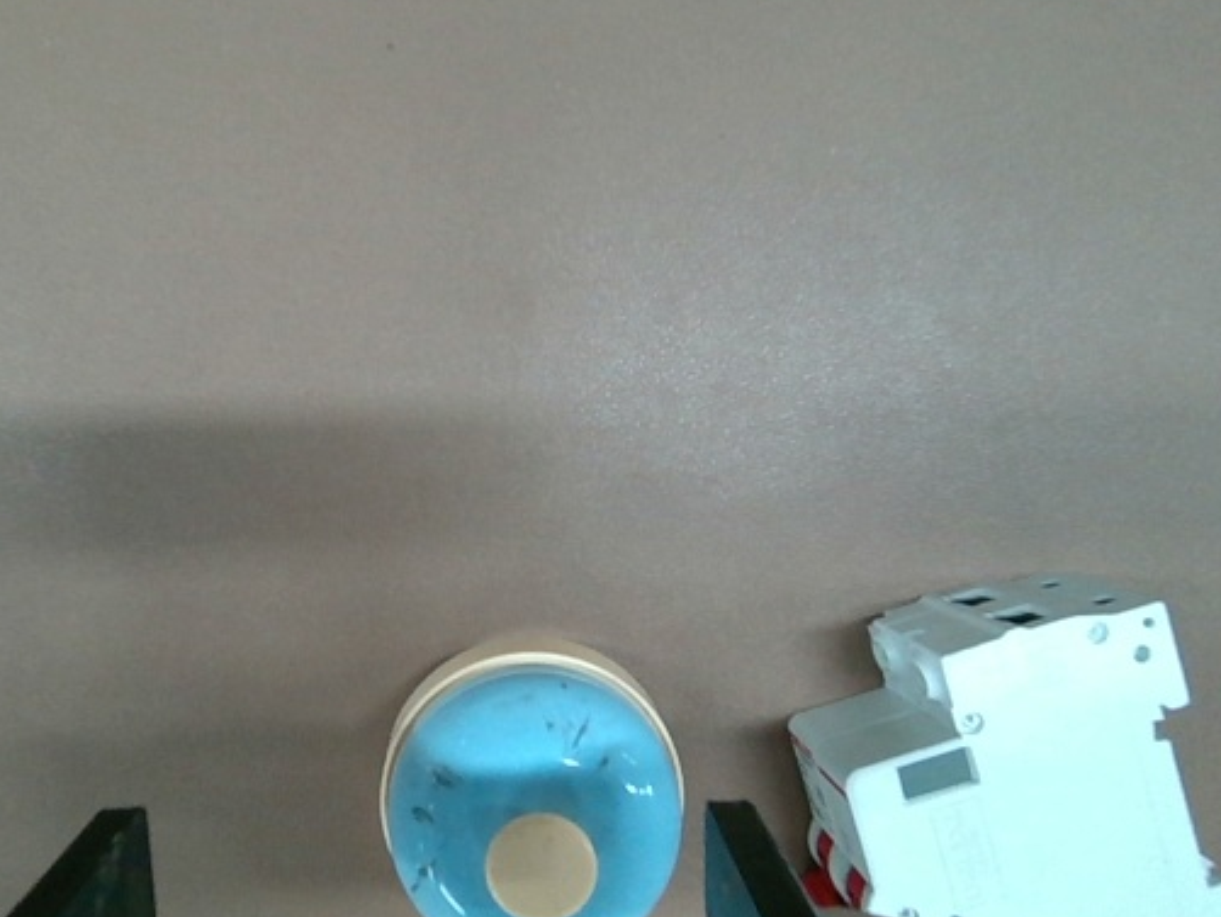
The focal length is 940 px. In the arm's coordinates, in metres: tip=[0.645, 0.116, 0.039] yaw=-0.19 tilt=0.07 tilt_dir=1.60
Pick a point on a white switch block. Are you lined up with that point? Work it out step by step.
White switch block: pixel (1022, 777)
Where the gripper would land: (431, 799)
Offset right in the picture ≈ 0.110 m
Offset up in the picture ≈ 0.002 m
Picture right, in the arm's axes = (cos(yaw), sin(yaw)) = (cos(-0.19), sin(-0.19)) = (0.982, -0.189)
Picture up, in the arm's axes = (-sin(yaw), cos(yaw)) = (0.189, 0.982)
Move = offset right × picture right + offset up × picture up = 0.110 × (0.982, -0.189) + 0.002 × (0.189, 0.982) = (0.108, -0.019) m
Goal = tip + move = (0.645, 0.116) + (0.108, -0.019) = (0.753, 0.097) m
Distance to move = √(0.108² + (-0.019)²) = 0.110 m
Lined up (within 0.02 m)? 0.110 ≥ 0.02, so no
